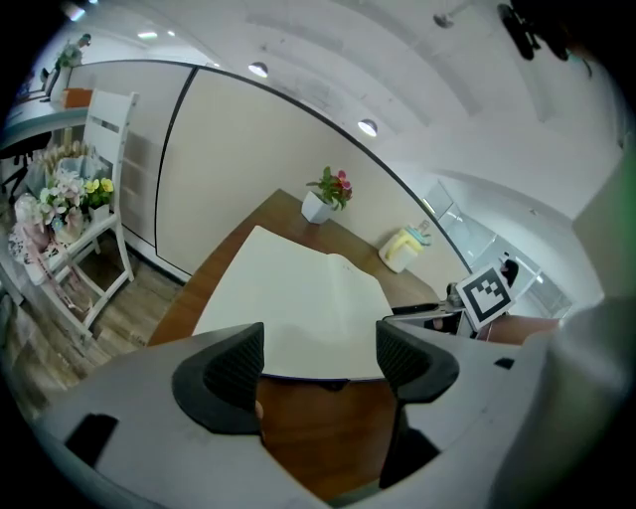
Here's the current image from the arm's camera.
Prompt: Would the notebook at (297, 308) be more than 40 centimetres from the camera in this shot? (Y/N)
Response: N

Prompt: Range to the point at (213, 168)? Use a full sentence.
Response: The camera sees the point at (213, 168) at a depth of 41.2 centimetres.

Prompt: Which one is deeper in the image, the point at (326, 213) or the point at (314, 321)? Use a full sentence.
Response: Comparing the point at (326, 213) and the point at (314, 321), the more distant object is the point at (326, 213).

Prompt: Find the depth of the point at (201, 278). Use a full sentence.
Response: The camera is separated from the point at (201, 278) by 12.4 centimetres.

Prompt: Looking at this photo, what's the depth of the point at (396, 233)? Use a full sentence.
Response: Along the camera's viewing axis, the point at (396, 233) is 58.2 centimetres out.

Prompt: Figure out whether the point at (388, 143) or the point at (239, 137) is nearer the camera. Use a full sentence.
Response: Looking at the point at (239, 137) and the point at (388, 143), what sits nearer the lens is the point at (239, 137).

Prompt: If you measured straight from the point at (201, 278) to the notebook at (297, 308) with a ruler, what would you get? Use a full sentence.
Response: distance from the point at (201, 278) to the notebook at (297, 308) is roughly 10.6 centimetres

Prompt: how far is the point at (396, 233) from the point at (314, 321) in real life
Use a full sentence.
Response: The real-world distance between the point at (314, 321) and the point at (396, 233) is approximately 55.2 centimetres.

